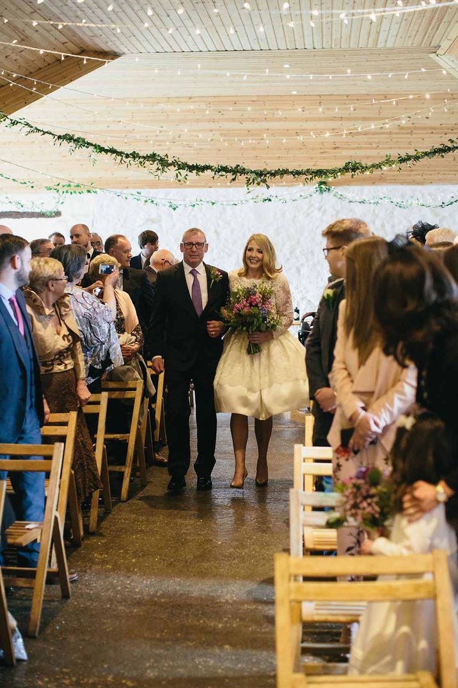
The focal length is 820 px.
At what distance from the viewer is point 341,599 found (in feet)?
6.46

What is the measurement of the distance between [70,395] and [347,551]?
221cm

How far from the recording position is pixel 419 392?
96.0 inches

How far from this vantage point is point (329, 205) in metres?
16.3

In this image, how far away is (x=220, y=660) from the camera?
3.40m

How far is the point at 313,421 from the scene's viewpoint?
4.53 meters

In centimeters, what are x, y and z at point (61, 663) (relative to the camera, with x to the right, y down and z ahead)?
(-68, 130, 336)

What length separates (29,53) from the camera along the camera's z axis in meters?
10.7

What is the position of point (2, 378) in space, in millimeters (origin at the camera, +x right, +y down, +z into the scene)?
(-1120, 173, 4082)

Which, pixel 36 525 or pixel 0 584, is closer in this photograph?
pixel 0 584

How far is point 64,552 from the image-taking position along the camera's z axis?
4.04 m

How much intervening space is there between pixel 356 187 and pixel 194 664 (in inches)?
534

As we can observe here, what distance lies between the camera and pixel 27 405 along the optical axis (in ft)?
13.8

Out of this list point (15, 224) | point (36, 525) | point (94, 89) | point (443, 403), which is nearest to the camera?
point (443, 403)

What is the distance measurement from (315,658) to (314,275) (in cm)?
1321

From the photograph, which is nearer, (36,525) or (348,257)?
(348,257)

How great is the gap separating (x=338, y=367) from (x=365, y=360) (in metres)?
0.23

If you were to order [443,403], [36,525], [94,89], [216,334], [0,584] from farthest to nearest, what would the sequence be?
[94,89] → [216,334] → [36,525] → [0,584] → [443,403]

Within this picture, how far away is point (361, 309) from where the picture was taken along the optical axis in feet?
10.1

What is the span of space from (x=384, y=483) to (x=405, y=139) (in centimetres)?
1283

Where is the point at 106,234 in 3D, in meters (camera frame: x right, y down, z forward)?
(-2.45, -2.19, 16.47)

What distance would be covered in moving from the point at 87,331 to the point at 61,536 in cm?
181

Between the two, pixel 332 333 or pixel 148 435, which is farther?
pixel 148 435
